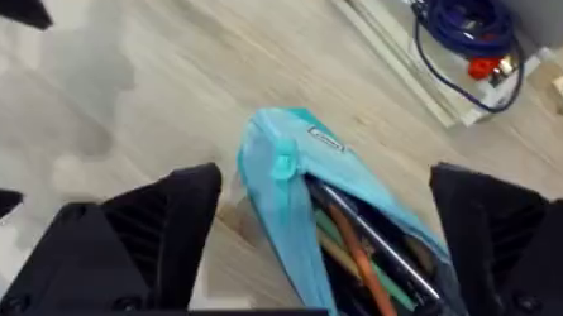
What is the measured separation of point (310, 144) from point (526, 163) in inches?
8.75

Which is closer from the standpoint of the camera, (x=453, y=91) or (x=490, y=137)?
(x=453, y=91)

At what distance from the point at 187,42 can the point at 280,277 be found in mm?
226

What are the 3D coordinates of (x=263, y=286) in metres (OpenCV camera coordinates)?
(-0.014, 0.107, 0.394)

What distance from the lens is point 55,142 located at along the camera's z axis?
41.2 centimetres

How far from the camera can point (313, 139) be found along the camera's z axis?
1.150ft

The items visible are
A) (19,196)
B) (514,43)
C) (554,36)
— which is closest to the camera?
(19,196)

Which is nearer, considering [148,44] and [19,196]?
[19,196]

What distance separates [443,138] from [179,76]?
24.8cm

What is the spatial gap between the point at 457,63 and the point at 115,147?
11.94 inches

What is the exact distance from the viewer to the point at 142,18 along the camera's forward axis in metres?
0.43

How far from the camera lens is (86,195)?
404 millimetres

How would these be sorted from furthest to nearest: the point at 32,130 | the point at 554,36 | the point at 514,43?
the point at 32,130 > the point at 514,43 > the point at 554,36

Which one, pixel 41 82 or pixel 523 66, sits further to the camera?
pixel 41 82

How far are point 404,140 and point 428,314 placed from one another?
0.493ft

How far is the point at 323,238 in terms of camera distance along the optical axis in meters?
0.37

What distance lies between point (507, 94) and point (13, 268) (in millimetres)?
436

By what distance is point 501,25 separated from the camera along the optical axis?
14.87 inches

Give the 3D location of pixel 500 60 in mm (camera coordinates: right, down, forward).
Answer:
(189, -85, 382)

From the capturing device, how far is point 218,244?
0.40 m

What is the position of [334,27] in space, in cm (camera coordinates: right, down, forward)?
(5.1, -12.5, 43.5)

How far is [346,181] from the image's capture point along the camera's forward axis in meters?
0.31

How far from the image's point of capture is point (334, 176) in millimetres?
312
